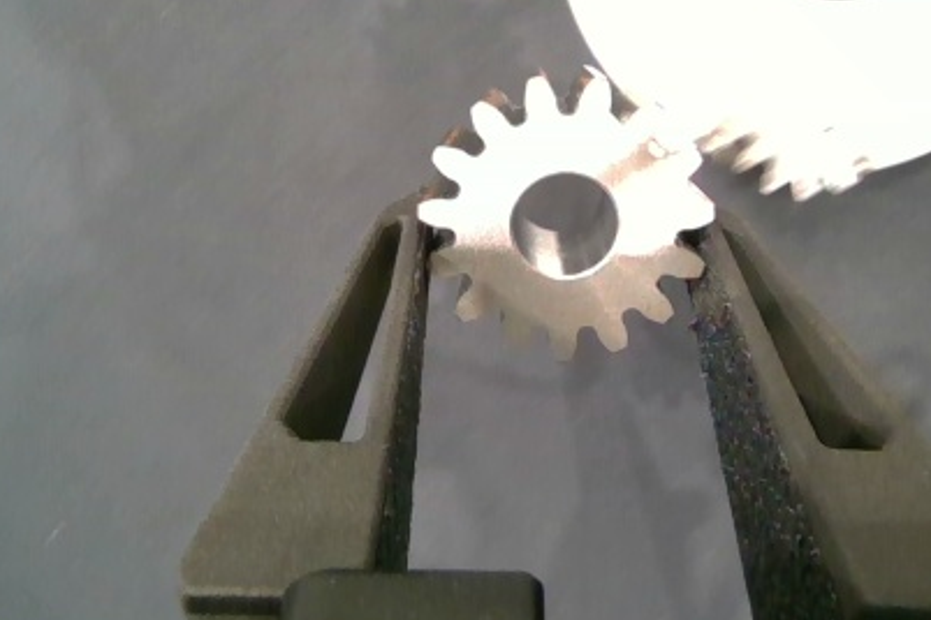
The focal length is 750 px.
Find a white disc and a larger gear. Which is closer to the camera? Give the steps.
White disc: at (888, 68), depth ≈ 19.6 cm
Larger gear: at (563, 269), depth ≈ 11.2 cm
Comparison: 11.2 < 19.6
Closer: larger gear
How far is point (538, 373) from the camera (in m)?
0.216
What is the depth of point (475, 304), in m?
0.112
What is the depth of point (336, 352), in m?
0.091
